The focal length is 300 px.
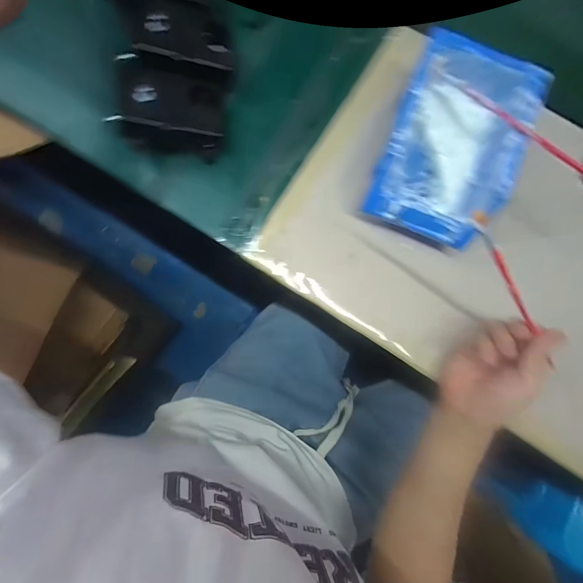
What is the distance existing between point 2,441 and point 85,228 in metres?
1.092

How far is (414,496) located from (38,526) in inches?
14.08

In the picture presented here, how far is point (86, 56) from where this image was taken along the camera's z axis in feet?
1.194

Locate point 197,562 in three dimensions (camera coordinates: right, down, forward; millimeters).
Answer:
(-53, 155, 171)

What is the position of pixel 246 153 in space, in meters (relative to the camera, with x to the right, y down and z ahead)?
(-0.054, -0.165, 0.359)

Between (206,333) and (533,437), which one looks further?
(206,333)

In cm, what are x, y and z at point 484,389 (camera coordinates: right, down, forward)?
(18.9, 9.7, 29.4)

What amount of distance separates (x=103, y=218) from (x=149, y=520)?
1122mm

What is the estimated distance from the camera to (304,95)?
365 mm

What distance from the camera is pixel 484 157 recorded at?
0.317 m

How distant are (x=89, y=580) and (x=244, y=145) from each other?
0.380m

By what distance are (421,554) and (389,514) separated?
4.6cm

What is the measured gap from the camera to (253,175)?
0.359 meters

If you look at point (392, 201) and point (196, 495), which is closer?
point (196, 495)

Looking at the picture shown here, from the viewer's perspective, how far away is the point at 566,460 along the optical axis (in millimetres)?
479

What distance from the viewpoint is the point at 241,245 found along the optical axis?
347 millimetres

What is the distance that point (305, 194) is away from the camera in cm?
35.2

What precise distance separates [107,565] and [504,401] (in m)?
0.328

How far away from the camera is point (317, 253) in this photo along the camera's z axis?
356 millimetres

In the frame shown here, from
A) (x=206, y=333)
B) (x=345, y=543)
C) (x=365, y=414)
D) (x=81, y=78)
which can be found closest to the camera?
(x=81, y=78)

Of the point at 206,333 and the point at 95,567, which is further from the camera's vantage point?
the point at 206,333

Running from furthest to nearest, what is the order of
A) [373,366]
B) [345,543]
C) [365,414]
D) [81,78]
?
1. [373,366]
2. [365,414]
3. [345,543]
4. [81,78]

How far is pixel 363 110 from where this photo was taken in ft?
1.204
